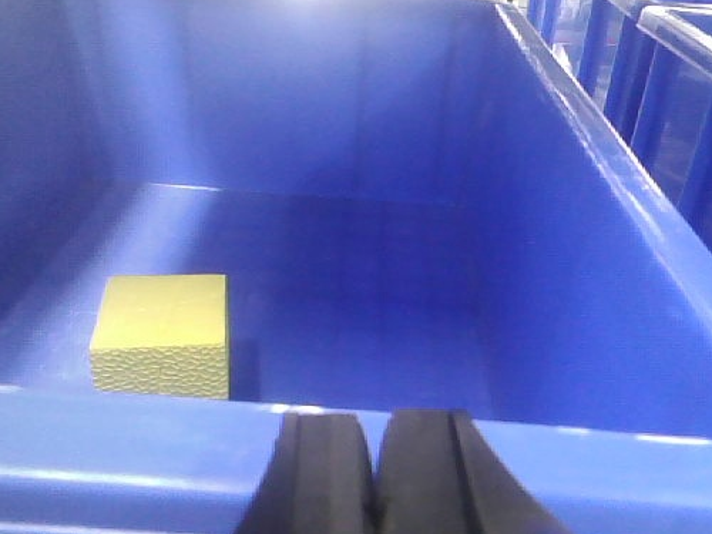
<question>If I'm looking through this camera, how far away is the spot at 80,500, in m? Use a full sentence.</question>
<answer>Relative to the camera, the spot at 80,500 sits at a depth of 0.144 m.</answer>
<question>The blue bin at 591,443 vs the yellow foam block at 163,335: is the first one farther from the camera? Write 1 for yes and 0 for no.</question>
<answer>0</answer>
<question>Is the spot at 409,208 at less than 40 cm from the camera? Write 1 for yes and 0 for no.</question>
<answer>0</answer>
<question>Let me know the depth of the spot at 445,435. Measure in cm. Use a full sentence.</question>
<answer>The camera is separated from the spot at 445,435 by 9.9 cm.</answer>
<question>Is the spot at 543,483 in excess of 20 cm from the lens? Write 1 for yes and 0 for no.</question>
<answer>0</answer>
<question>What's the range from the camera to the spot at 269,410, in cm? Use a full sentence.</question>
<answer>The distance from the camera to the spot at 269,410 is 16.3 cm.</answer>
